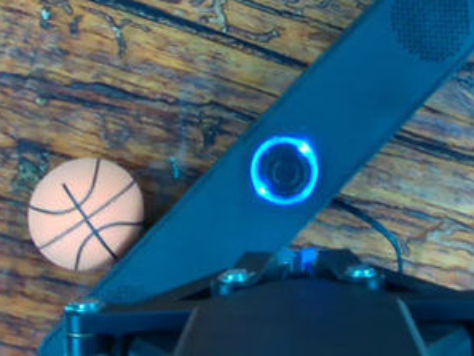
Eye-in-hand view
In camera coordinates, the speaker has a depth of 39.3 cm.
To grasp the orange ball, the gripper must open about 5.9 cm.
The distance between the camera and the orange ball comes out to 37.6 cm.
